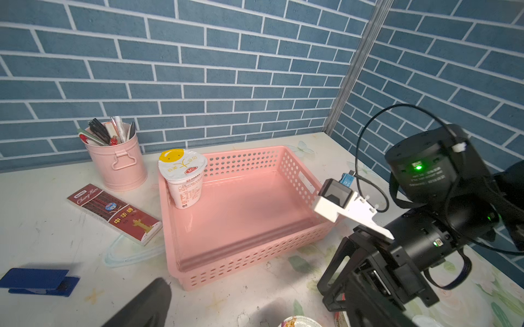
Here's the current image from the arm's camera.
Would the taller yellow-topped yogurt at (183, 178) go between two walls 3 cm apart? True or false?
false

